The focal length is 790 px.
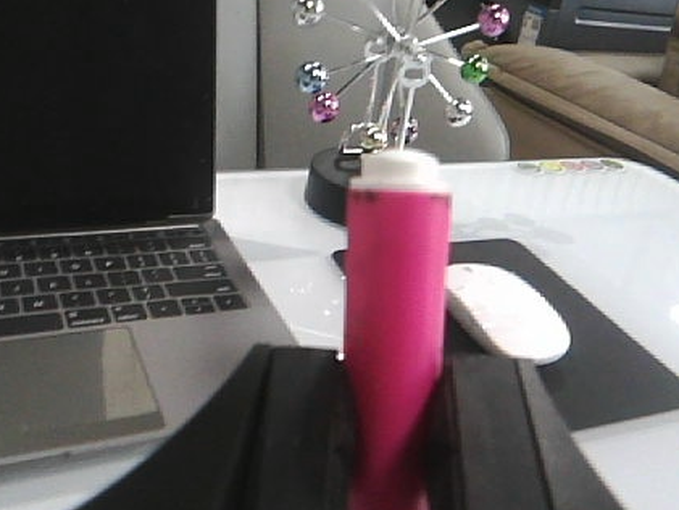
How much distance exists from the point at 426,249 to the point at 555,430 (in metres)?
0.028

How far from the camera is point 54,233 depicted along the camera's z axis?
1.687ft

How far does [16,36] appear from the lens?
0.475 meters

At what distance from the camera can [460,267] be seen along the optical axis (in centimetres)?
52.7

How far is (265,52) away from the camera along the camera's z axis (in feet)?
2.814

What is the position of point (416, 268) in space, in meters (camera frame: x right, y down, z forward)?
(0.010, 0.002, 0.104)

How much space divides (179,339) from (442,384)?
0.343 metres

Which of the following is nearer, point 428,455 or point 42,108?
point 428,455

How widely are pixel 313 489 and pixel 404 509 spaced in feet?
0.097

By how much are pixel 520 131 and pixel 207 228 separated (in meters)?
1.125

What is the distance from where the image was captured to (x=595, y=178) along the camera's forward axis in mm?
792

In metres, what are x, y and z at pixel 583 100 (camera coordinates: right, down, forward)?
(0.450, -0.285, 1.432)

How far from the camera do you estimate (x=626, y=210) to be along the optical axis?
28.55 inches

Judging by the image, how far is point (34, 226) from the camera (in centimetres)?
51.6

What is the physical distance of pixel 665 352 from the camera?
51.2cm

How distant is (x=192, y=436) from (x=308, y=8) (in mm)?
496

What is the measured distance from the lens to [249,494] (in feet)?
0.283

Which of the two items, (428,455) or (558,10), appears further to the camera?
(558,10)

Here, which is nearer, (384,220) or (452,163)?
(384,220)

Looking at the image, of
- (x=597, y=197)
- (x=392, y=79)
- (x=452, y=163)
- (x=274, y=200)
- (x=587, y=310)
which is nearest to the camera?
(x=587, y=310)

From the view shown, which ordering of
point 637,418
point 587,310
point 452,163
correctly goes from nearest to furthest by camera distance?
point 637,418 < point 587,310 < point 452,163

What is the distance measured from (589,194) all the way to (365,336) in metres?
0.688

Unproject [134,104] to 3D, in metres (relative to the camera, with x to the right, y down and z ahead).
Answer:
(-0.131, -0.097, 0.516)
